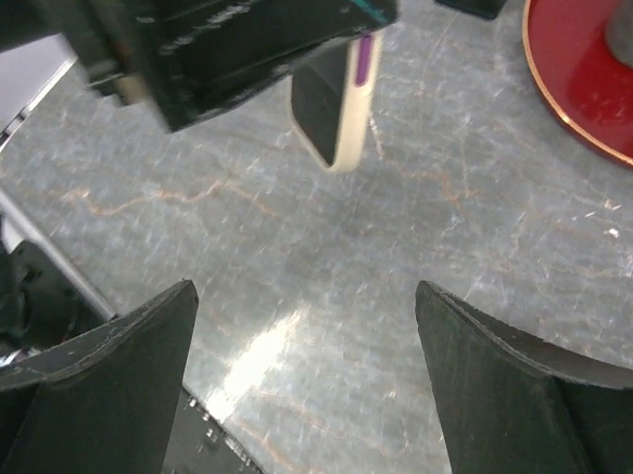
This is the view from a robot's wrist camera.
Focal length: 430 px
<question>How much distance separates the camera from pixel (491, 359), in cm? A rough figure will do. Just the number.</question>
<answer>9</answer>
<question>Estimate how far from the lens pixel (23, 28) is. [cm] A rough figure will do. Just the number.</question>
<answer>12</answer>
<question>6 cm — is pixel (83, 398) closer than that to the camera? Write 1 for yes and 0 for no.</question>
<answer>0</answer>
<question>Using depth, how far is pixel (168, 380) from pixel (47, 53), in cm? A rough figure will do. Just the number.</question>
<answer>60</answer>
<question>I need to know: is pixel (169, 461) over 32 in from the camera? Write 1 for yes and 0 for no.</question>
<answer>0</answer>
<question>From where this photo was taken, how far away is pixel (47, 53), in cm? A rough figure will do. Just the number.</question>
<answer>54</answer>
